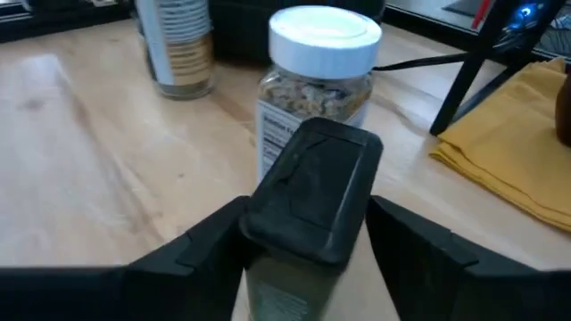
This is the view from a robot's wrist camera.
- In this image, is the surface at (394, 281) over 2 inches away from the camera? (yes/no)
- Yes
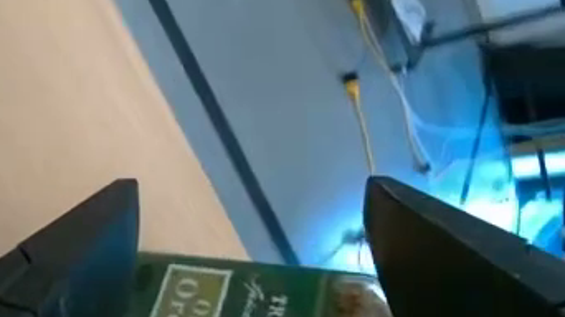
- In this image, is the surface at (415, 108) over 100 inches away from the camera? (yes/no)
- Yes
